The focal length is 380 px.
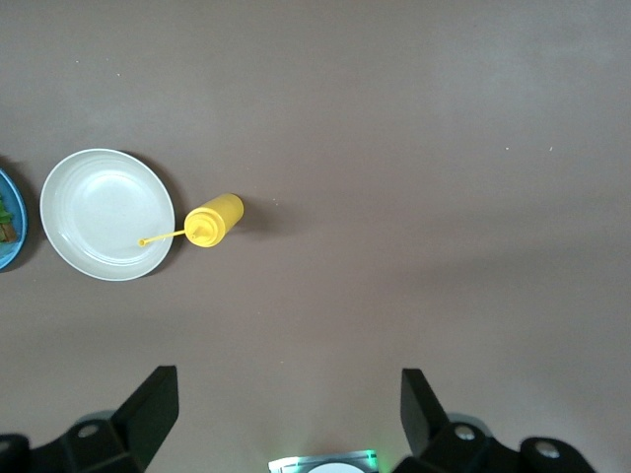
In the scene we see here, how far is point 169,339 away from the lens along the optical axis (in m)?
0.634

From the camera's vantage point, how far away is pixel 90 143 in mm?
559

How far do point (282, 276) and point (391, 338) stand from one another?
0.686 ft

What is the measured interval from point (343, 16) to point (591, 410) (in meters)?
0.766

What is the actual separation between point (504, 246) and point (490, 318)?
12.3 cm

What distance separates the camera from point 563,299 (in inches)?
24.18

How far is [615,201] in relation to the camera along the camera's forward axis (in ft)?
1.891

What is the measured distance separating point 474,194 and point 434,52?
0.212 meters

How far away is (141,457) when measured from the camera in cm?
11.9

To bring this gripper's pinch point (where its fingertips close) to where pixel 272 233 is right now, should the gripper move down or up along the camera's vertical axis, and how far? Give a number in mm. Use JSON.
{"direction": "up", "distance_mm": 68}

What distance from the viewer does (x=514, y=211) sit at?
580 mm

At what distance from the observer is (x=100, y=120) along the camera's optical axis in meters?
0.551

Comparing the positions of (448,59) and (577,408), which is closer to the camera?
(448,59)

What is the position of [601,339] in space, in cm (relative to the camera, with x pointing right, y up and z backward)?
(47.5, -16.9, -63.1)

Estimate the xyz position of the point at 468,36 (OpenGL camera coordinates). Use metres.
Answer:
(0.208, 0.279, -0.523)

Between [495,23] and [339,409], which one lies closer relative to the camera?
[495,23]

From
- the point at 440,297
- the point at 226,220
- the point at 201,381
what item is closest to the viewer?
the point at 226,220

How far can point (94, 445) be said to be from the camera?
0.325 ft

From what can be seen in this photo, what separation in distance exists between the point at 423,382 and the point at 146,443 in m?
0.095

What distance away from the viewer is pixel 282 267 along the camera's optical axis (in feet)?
1.976

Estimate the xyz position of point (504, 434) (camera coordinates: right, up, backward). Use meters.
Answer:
(0.333, -0.351, -0.676)

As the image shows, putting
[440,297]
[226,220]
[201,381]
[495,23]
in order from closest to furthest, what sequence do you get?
[226,220] → [495,23] → [440,297] → [201,381]

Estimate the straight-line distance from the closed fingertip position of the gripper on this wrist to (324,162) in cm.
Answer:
43.5

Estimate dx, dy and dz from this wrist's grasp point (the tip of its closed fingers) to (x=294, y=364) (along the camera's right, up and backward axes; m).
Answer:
(-0.029, -0.153, -0.480)

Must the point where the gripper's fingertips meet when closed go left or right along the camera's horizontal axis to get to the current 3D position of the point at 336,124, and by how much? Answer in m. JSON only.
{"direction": "right", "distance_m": 0.038}

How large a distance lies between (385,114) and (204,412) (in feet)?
1.906
